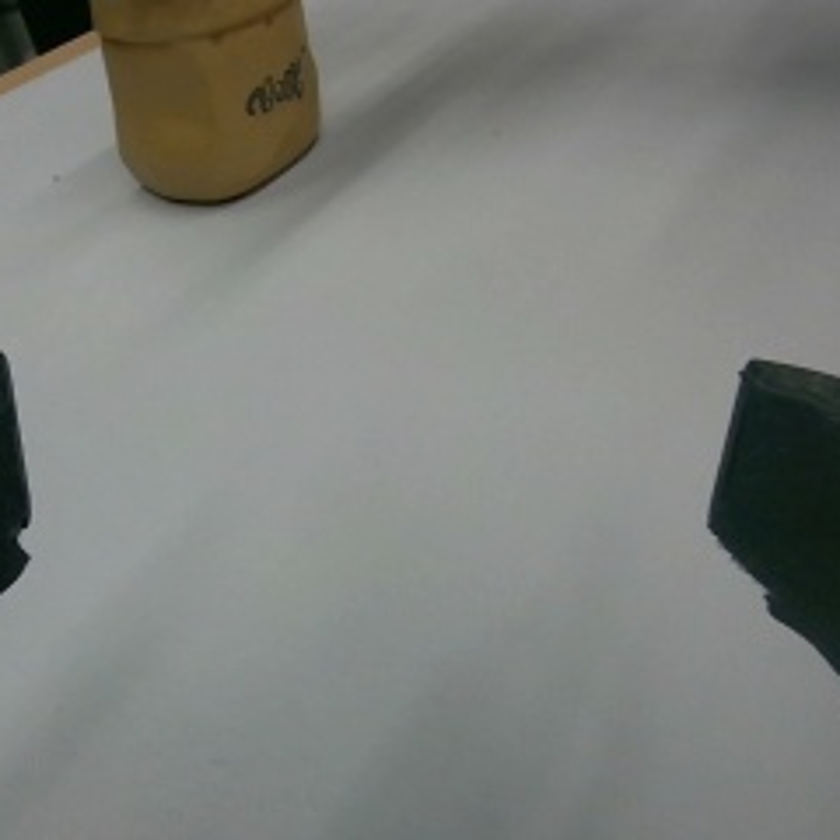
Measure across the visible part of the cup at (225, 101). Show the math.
Physical size ≈ 8.0 cm
Opposite edges: (113, 101), (320, 101)
Apparent size = 320 - 113 = 207 px
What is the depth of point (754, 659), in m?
0.138
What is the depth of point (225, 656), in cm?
15.5
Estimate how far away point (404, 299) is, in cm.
23.2
